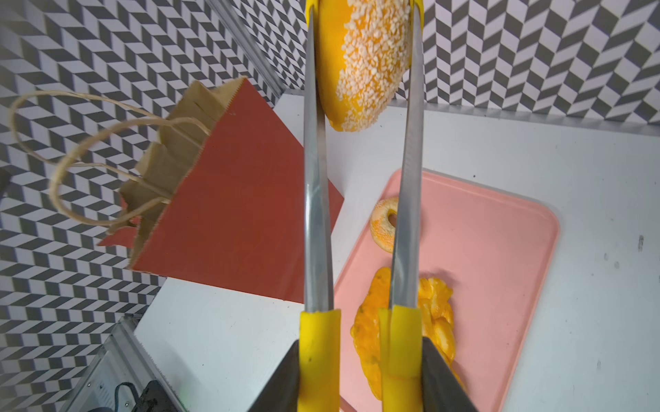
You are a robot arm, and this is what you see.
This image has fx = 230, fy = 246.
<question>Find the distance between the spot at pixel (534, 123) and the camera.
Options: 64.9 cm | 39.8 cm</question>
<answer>39.8 cm</answer>
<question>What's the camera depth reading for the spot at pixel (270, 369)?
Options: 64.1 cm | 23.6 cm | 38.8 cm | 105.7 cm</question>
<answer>38.8 cm</answer>
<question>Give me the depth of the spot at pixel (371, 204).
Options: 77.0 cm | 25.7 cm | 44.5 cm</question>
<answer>44.5 cm</answer>
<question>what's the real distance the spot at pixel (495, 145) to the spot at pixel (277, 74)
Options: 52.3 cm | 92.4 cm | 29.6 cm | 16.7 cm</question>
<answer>52.3 cm</answer>
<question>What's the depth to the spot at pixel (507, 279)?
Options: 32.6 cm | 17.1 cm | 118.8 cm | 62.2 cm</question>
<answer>32.6 cm</answer>
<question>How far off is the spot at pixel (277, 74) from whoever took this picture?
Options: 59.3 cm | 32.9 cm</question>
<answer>59.3 cm</answer>
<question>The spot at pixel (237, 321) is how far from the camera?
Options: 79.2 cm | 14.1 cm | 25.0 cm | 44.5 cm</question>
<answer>44.5 cm</answer>
